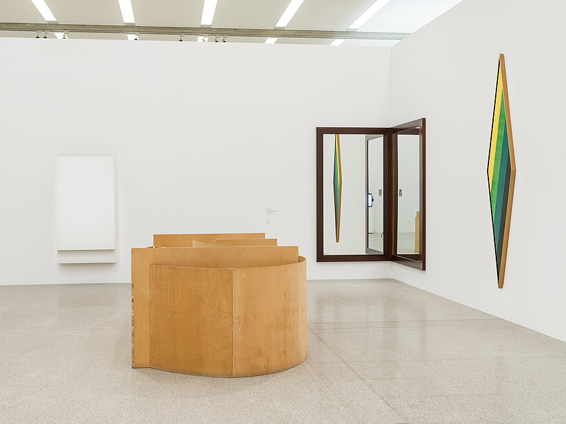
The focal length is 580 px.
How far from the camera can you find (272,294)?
3860 millimetres

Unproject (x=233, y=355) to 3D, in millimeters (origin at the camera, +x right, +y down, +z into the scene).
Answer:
(-322, 926, 3763)

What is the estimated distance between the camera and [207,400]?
3.35 m

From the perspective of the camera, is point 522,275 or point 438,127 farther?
point 438,127

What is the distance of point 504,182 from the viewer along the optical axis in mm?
5617

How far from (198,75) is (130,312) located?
386cm

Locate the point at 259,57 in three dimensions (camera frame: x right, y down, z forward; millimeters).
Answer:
(-346, -2257, 8490)

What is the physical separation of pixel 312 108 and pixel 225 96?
4.24 ft

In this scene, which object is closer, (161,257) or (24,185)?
(161,257)

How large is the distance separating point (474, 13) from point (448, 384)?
4.30 m

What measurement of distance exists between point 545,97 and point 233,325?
134 inches

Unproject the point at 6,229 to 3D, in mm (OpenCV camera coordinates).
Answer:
(-3831, 245, 8071)

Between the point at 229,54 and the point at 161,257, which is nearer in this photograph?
the point at 161,257

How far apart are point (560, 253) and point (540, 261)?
0.85ft

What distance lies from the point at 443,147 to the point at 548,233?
2.22 metres

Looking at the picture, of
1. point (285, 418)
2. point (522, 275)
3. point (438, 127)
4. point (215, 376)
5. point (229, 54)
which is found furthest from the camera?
point (229, 54)

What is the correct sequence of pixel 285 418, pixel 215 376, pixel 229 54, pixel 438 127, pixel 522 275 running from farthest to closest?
pixel 229 54 > pixel 438 127 > pixel 522 275 > pixel 215 376 > pixel 285 418

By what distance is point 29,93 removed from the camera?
8092 mm

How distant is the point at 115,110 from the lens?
27.0ft

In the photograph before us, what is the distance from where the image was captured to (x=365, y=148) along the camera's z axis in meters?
8.59

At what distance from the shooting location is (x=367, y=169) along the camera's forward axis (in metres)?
8.56

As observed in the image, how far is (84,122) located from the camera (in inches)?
322

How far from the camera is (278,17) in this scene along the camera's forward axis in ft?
33.4
